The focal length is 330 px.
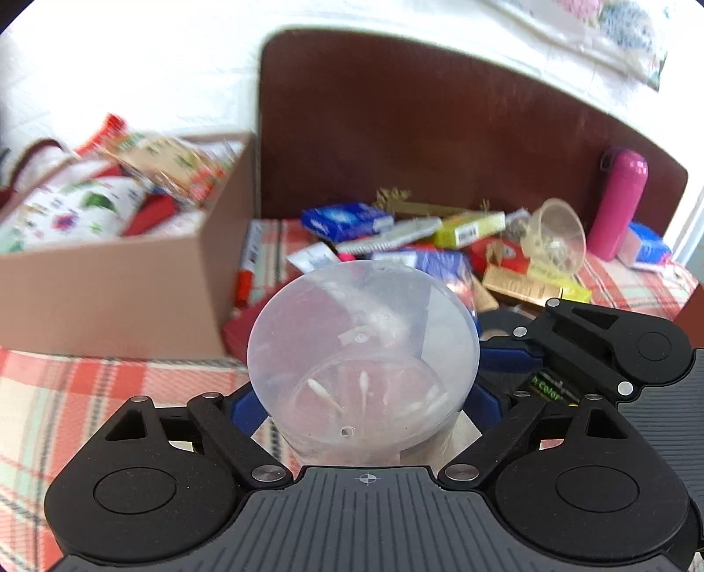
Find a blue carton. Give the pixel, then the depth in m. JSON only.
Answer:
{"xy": [347, 218], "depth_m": 0.362}

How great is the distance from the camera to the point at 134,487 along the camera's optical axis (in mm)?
46

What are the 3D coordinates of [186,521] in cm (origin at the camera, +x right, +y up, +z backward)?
(-3.2, -4.0, -4.2)

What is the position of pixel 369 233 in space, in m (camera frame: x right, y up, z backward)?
(0.006, 0.074, -0.371)

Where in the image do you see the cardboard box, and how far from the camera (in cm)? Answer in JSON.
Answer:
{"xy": [110, 299], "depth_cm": 18.4}

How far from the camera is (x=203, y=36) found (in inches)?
10.21

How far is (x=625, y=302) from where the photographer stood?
0.387m

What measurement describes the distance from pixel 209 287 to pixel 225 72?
0.289m

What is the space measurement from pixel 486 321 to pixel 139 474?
26.4cm

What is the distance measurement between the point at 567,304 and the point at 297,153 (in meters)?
0.349

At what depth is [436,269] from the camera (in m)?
0.244

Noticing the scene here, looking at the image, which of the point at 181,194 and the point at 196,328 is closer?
the point at 196,328

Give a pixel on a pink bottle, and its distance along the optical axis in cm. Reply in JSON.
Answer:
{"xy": [622, 203], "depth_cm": 39.7}

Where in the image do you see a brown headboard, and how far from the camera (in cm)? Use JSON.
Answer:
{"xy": [440, 132], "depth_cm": 37.7}

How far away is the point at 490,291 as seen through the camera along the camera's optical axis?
30.8 centimetres

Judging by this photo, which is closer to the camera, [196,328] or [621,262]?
[196,328]

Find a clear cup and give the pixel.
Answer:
[559, 238]

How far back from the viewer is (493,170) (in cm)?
42.0

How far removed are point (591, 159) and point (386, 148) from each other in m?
0.345

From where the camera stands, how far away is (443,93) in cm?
34.1

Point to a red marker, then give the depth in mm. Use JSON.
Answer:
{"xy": [244, 273], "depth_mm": 311}

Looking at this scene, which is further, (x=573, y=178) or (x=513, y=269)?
(x=573, y=178)

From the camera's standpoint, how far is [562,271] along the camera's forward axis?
336 millimetres
